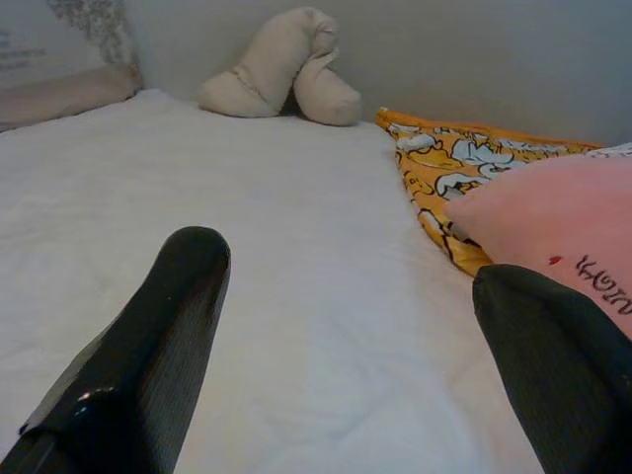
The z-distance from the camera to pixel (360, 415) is 11.4 inches.
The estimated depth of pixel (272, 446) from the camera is 10.3 inches.
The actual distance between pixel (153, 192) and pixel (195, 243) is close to 21.4 inches.
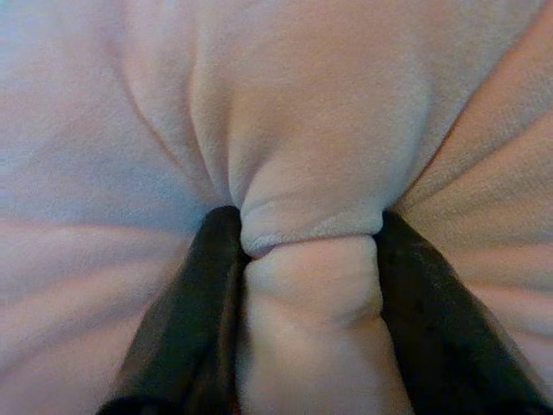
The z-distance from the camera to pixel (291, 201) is 2.8 inches.
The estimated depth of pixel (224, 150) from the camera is 2.9 inches.
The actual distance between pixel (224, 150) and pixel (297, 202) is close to 0.7 inches.
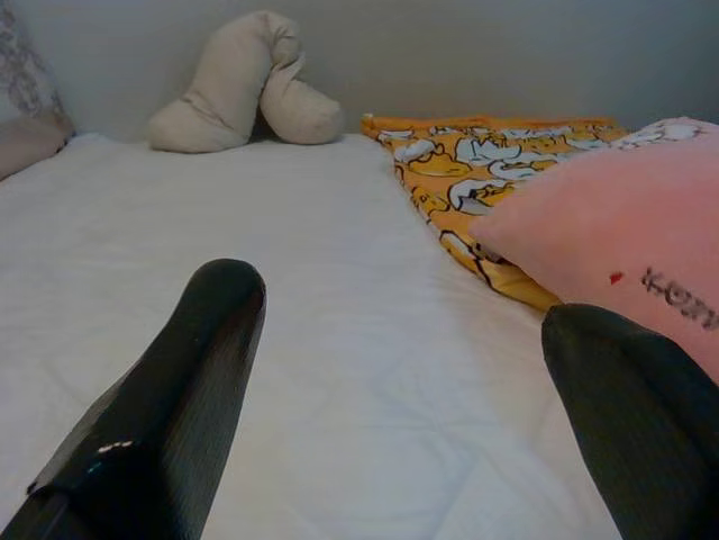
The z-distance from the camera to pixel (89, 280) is 20.4 inches.
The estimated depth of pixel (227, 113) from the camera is 42.3 inches.
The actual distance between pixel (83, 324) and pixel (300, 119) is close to 31.1 inches.
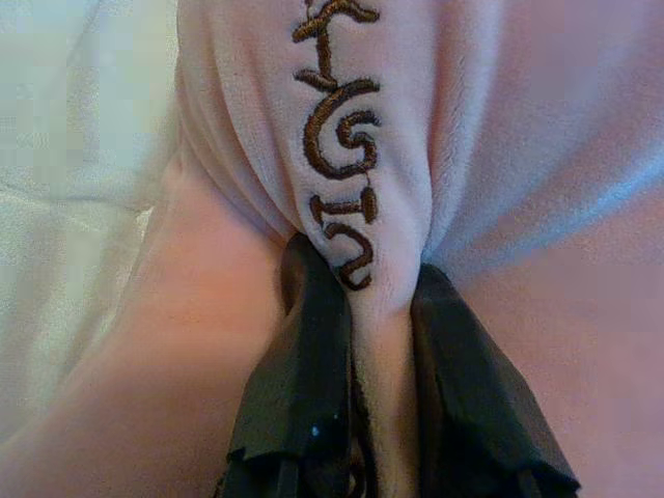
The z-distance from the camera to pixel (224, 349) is 3.5 inches.
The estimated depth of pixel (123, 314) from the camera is 3.7 inches.
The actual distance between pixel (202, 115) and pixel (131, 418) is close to 2.4 inches.
